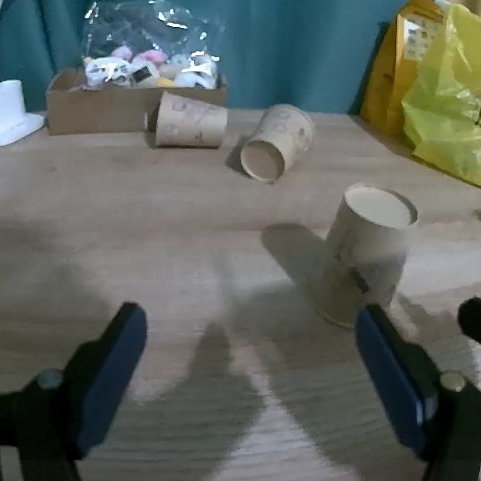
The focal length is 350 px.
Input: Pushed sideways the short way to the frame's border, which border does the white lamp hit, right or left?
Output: left
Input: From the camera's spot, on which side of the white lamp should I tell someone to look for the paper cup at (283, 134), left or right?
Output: right
